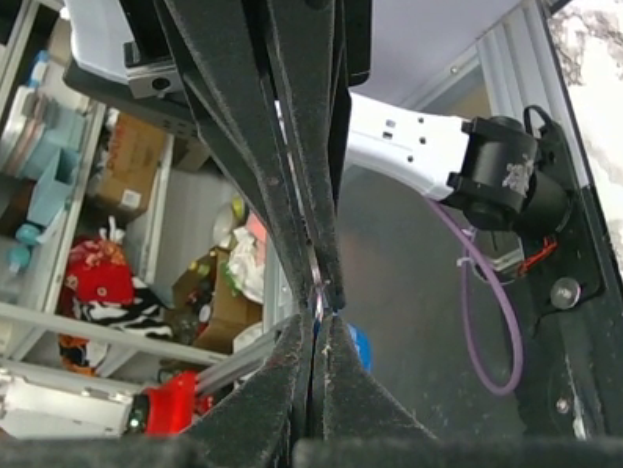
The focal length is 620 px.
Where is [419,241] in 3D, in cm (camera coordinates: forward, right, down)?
(75.5, 13.4, 0.9)

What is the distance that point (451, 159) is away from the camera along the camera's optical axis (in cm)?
50.2

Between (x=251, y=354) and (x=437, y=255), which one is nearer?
(x=437, y=255)

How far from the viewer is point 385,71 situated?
0.836 metres

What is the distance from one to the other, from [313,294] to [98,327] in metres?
2.011

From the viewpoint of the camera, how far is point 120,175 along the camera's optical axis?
2345 mm

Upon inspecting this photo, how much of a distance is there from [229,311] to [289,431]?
2.174 m

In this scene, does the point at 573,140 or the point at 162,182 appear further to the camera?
the point at 162,182

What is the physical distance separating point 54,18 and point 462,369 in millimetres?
2527

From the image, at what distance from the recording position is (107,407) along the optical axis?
1.064 m

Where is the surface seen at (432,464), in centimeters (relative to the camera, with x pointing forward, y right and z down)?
(3.3, 0.7, 1.2)

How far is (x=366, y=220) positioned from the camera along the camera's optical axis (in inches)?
34.22

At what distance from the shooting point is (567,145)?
1.997ft

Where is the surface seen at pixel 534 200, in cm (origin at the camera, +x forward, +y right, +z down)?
(55.5, 20.5, -3.1)

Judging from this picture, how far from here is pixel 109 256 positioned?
2106 mm

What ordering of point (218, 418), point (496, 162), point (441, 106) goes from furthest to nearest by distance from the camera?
point (441, 106) → point (496, 162) → point (218, 418)

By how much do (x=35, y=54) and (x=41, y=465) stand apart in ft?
8.993

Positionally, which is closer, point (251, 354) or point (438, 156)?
point (438, 156)

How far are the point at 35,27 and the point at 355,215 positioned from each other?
2155 millimetres

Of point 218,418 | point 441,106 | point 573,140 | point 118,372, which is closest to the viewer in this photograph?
point 218,418

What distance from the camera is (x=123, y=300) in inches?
81.29

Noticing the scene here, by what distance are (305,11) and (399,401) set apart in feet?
2.009

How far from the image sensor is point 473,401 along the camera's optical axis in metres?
0.609
